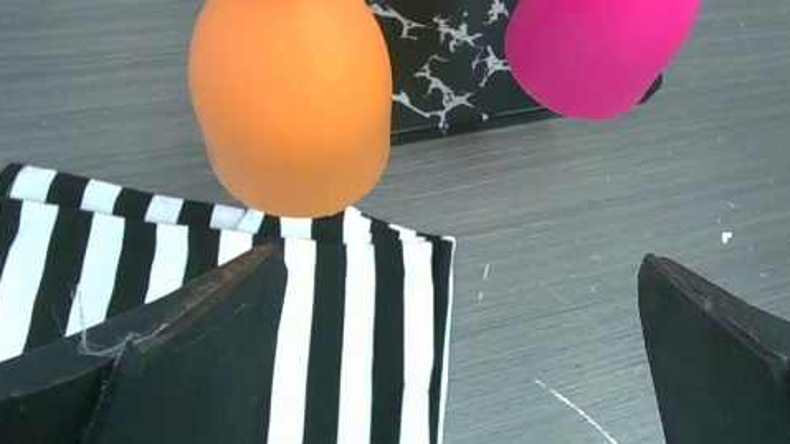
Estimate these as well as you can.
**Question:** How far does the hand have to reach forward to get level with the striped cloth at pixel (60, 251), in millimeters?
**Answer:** 122

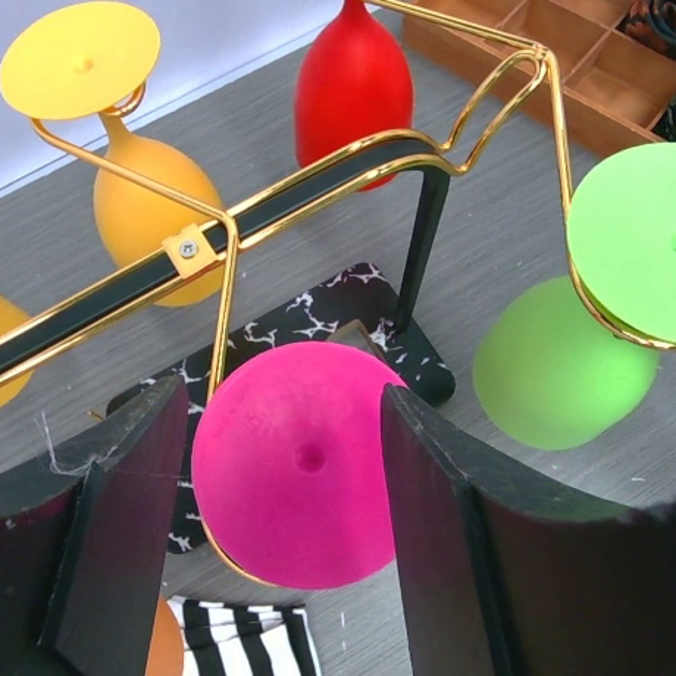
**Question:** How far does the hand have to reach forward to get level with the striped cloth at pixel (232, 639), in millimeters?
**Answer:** 6

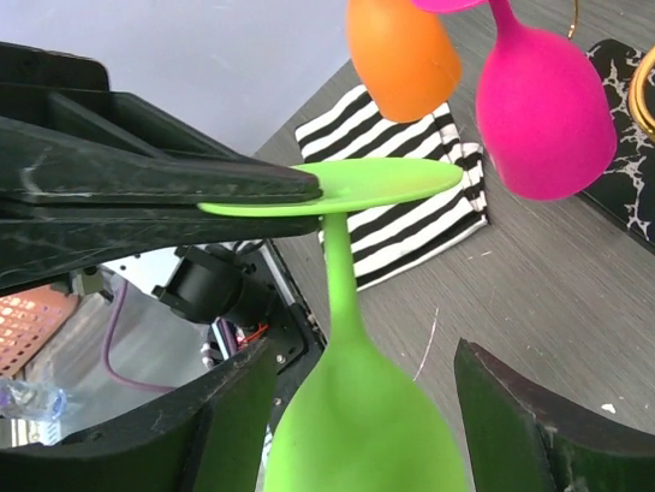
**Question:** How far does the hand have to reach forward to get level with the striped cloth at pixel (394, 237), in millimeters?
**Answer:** 309

